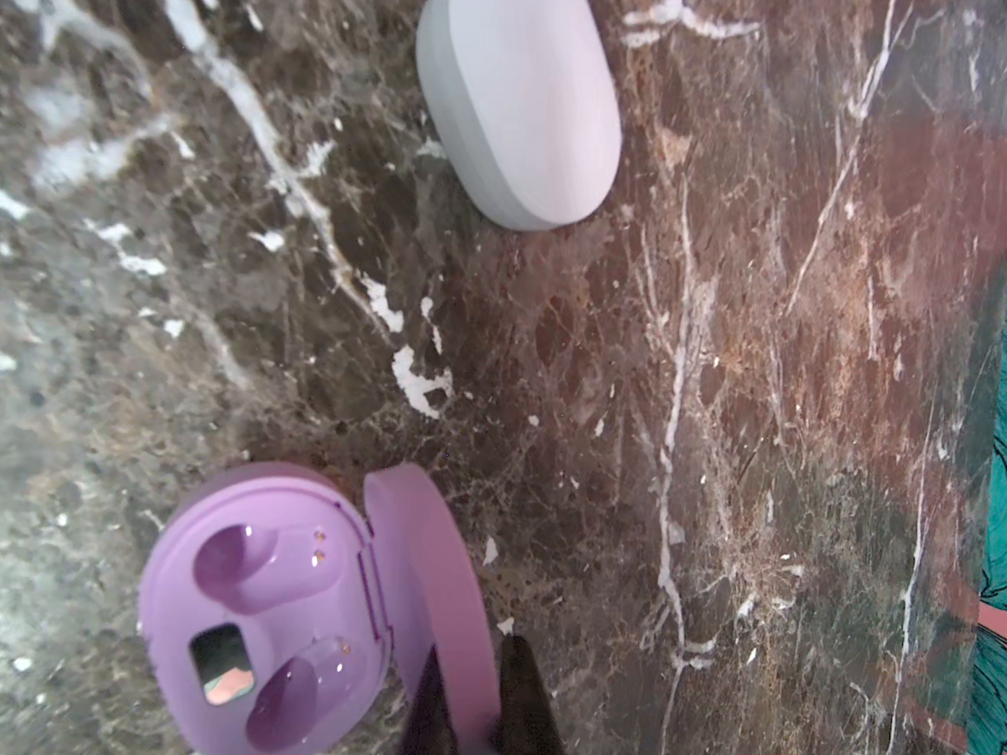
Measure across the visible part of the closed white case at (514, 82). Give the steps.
Real size ≈ 4.4 cm
Opposite edges: (428, 110), (605, 54)
Size in pixels = √((605 - 428)² + (110 - 54)²) = 186 px
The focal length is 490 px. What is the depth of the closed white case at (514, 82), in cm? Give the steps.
Distance = focal length × real size / size in pixels = 490 × 4.4 / 186 = 11.6 cm
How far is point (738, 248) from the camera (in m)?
0.194
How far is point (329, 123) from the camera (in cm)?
11.2
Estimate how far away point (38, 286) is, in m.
0.091
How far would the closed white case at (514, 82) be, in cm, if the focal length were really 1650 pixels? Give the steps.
Distance = focal length × real size / size in pixels = 1650 × 4.4 / 186 = 39.0 cm
